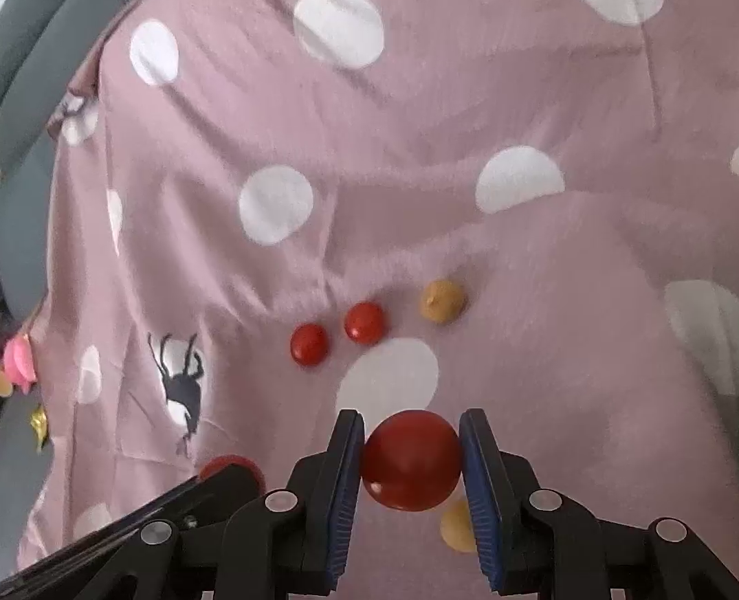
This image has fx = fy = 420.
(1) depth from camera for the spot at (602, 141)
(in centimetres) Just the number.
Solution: 26.3
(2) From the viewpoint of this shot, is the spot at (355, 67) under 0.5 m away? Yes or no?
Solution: Yes
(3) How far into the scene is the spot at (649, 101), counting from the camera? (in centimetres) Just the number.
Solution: 23.2
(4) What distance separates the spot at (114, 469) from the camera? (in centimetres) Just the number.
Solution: 32.3
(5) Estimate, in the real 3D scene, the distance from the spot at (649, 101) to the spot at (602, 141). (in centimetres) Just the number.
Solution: 5.1
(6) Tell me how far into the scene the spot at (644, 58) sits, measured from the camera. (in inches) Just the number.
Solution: 8.5
